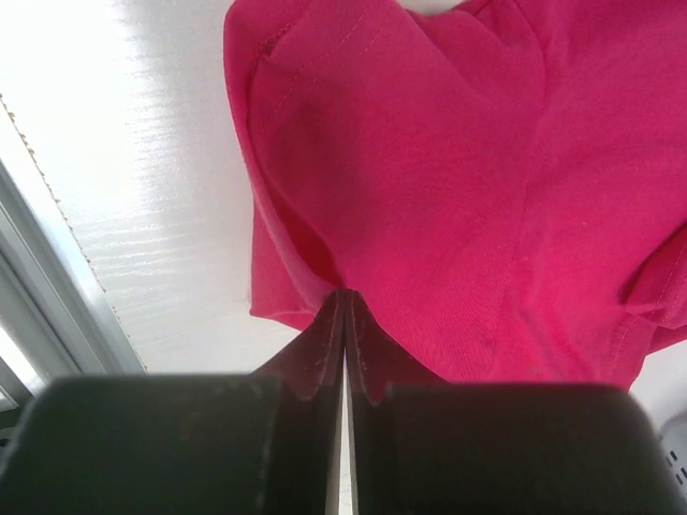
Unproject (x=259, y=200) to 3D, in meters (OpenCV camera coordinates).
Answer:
(-0.031, -0.023, 0.153)

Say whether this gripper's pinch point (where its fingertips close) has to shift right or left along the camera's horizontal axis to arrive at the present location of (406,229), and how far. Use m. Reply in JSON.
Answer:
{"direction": "right", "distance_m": 0.028}

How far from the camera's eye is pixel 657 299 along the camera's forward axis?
0.737ft

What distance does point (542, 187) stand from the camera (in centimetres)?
18.7

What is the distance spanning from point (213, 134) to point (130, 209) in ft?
0.138

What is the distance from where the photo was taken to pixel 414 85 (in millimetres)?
148

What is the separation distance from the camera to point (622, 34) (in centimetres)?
15.6

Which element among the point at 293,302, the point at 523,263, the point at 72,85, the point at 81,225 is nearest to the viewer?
the point at 72,85

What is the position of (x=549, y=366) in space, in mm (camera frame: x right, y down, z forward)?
(121, 61, 248)

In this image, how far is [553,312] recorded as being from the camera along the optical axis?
9.15 inches

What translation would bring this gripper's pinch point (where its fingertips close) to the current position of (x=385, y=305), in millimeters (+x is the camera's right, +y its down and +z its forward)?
(21, 3, 53)

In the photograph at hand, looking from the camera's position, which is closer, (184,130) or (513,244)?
(184,130)

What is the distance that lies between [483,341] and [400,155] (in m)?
0.119

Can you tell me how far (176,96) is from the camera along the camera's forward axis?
0.136 meters

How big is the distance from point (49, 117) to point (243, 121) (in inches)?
2.35

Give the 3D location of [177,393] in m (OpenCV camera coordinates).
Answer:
(-0.014, 0.011, 0.034)

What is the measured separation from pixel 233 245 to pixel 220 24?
79 mm

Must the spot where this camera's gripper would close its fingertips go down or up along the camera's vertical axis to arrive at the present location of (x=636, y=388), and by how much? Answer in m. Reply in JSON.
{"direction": "down", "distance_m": 0.076}

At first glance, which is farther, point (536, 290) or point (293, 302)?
point (536, 290)

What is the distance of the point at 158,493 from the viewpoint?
0.029 meters

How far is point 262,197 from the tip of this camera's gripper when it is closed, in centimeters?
5.1

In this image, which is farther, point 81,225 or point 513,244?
point 513,244

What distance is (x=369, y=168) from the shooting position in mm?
166

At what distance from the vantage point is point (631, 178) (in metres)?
0.197

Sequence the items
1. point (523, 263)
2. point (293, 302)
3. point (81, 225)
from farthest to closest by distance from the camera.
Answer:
1. point (523, 263)
2. point (293, 302)
3. point (81, 225)

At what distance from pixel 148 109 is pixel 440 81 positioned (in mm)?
100
